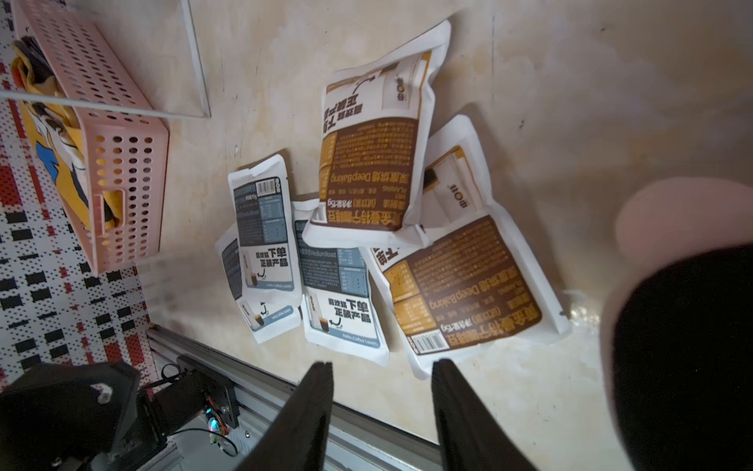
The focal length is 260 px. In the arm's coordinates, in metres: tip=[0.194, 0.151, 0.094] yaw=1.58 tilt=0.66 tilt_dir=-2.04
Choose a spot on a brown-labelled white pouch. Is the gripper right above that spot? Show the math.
Brown-labelled white pouch: at (468, 285)
Spot straight below the gripper: (445, 311)
Offset right in the image ≈ 0.011 m
Offset up in the image ≈ 0.016 m
Image right, in the arm's axes = (cos(yaw), sin(yaw)) = (cos(1.58), sin(1.58)) = (-0.009, 1.000)
Image up, in the arm's axes = (-sin(yaw), cos(yaw)) = (-1.000, -0.009)
Move = offset right · image right + offset up · image up = 0.011 · (-0.009, 1.000) + 0.016 · (-1.000, -0.009) = (-0.016, 0.011) m
Goal = tip + move = (0.194, 0.151) + (-0.016, 0.011) = (0.178, 0.162) m
Distance to move = √((-0.016)² + 0.011²) = 0.019 m
Lined up (within 0.02 m)? 0.019 < 0.02, so yes
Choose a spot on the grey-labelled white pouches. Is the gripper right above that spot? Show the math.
Grey-labelled white pouches: at (264, 219)
Spot straight below the gripper: (445, 311)
Offset right in the image ≈ -0.175 m
Offset up in the image ≈ 0.034 m
Image right, in the arm's axes = (cos(yaw), sin(yaw)) = (cos(1.58), sin(1.58)) = (-0.009, 1.000)
Image up, in the arm's axes = (-sin(yaw), cos(yaw)) = (-1.000, -0.009)
Move = offset right · image right + offset up · image up = -0.175 · (-0.009, 1.000) + 0.034 · (-1.000, -0.009) = (-0.032, -0.175) m
Goal = tip + move = (0.194, 0.151) + (-0.032, -0.175) = (0.162, -0.024) m
Distance to move = √((-0.032)² + (-0.175)²) = 0.178 m
Lined up (within 0.02 m)? 0.178 ≥ 0.02, so no
